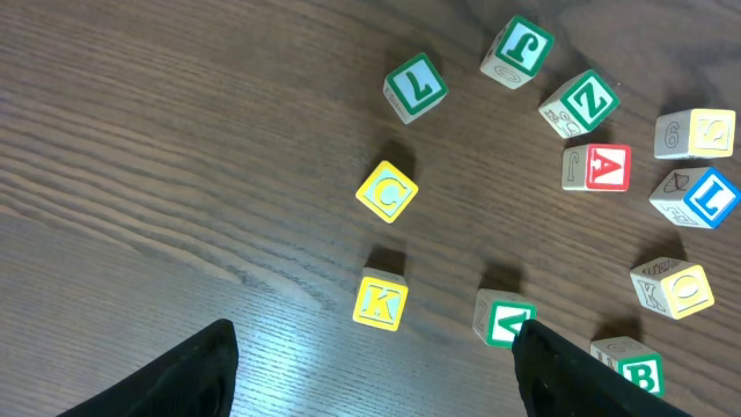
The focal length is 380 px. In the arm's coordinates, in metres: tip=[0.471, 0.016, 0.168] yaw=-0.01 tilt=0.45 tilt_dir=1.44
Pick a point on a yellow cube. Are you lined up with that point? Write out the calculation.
Yellow cube: pixel (387, 191)
Where the gripper would land: (358, 253)
Error right in the image ≈ 0.018 m
Error up in the image ≈ 0.043 m
Image right, in the arm's axes = (cos(yaw), sin(yaw)) = (cos(-0.01), sin(-0.01)) = (1.000, -0.010)
Image up, in the arm's axes = (-sin(yaw), cos(yaw)) = (0.010, 1.000)
Move = error right · image right + error up · image up = 0.018 · (1.000, -0.010) + 0.043 · (0.010, 1.000) = (0.018, 0.043) m
Goal = tip + move = (0.471, 0.016) + (0.018, 0.043) = (0.489, 0.059) m
Distance to move = √(0.018² + 0.043²) = 0.047 m
Lined up (within 0.02 m)? 0.047 ≥ 0.02, so no
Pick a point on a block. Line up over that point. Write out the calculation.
Block: pixel (523, 42)
Where the gripper would land: (358, 253)
Error right in the image ≈ 0.104 m
Error up in the image ≈ 0.139 m
Image right, in the arm's axes = (cos(yaw), sin(yaw)) = (cos(-0.01), sin(-0.01)) = (1.000, -0.010)
Image up, in the arm's axes = (-sin(yaw), cos(yaw)) = (0.010, 1.000)
Move = error right · image right + error up · image up = 0.104 · (1.000, -0.010) + 0.139 · (0.010, 1.000) = (0.105, 0.138) m
Goal = tip + move = (0.471, 0.016) + (0.105, 0.138) = (0.576, 0.154) m
Distance to move = √(0.105² + 0.138²) = 0.173 m
Lined up to begin with (within 0.02 m)? 0.173 ≥ 0.02, so no
